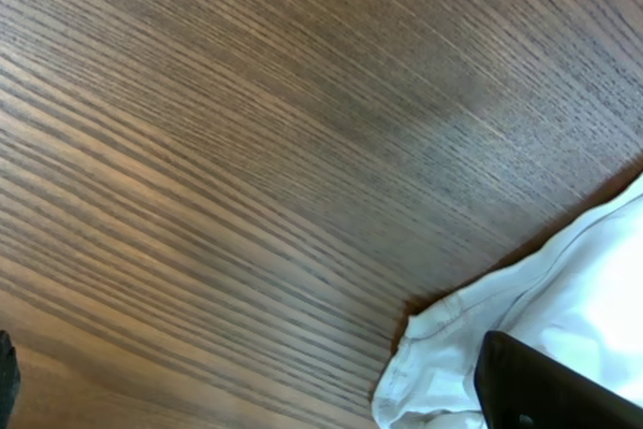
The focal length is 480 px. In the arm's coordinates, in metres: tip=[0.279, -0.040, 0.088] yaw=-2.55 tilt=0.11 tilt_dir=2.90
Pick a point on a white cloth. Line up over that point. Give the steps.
White cloth: pixel (607, 300)
Spot straight below the gripper: (229, 139)
Error right in the picture ≈ 0.182 m
Error up in the picture ≈ -0.087 m
Picture right, in the arm's axes = (cos(yaw), sin(yaw)) = (cos(-2.55), sin(-2.55)) = (-0.830, -0.558)
Picture up, in the arm's axes = (-sin(yaw), cos(yaw)) = (0.558, -0.830)
Move = error right × picture right + error up × picture up = 0.182 × (-0.830, -0.558) + (-0.087) × (0.558, -0.830) = (-0.200, -0.029) m
New position = tip + move = (0.279, -0.040) + (-0.200, -0.029) = (0.079, -0.069) m
Length of the move = √((-0.200)² + (-0.029)²) = 0.202 m
Lined up before moving (within 0.02 m)? 0.202 ≥ 0.02, so no
